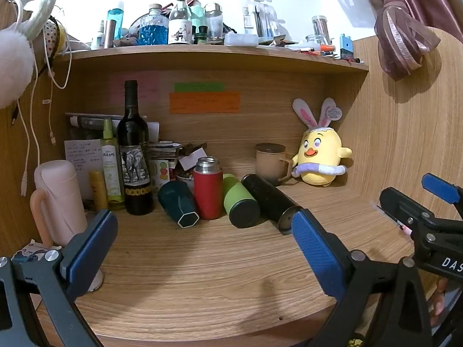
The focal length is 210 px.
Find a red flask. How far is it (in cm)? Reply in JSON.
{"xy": [208, 189], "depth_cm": 41.5}
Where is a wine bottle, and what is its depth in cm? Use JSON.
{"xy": [134, 155], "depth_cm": 41.1}
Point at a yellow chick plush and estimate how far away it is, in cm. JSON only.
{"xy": [319, 159], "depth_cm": 53.0}
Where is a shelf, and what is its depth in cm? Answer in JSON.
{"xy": [212, 55], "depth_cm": 39.5}
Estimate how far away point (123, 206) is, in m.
0.47
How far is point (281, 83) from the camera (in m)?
0.61
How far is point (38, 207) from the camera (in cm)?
23.7
